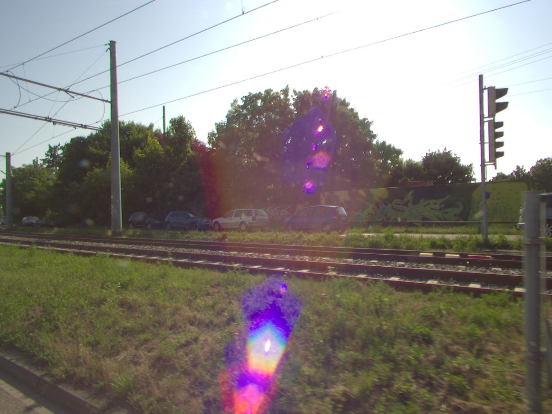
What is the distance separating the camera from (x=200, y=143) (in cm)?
3671

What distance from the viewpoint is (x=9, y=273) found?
21.3ft

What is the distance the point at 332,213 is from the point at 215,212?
15.2 meters

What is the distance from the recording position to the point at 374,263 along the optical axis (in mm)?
7642

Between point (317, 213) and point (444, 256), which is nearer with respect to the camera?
point (444, 256)

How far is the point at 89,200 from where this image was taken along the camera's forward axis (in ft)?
118

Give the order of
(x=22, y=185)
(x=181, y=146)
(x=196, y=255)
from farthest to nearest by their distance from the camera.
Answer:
(x=22, y=185)
(x=181, y=146)
(x=196, y=255)

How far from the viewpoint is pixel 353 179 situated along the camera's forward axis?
122 ft

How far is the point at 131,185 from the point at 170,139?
6.70 m

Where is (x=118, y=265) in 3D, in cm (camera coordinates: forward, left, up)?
(628, 284, -102)

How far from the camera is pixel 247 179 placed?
29.2 meters

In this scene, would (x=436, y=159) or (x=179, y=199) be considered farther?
(x=436, y=159)

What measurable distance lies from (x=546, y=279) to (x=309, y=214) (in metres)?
15.2

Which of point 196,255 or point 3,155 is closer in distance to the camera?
point 196,255

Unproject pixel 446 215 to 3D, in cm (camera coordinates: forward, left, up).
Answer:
(2324, -1204, -59)

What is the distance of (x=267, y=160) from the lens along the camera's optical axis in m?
37.6

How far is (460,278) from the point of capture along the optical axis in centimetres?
569

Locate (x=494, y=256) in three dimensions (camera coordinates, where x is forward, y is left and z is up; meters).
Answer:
(8.07, -5.40, -1.17)

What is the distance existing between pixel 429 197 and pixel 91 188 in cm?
3057

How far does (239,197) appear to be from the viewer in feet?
94.3

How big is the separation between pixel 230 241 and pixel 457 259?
928 cm

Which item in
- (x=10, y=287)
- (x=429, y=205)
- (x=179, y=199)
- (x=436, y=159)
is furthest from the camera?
(x=436, y=159)

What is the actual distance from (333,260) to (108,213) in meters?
33.3
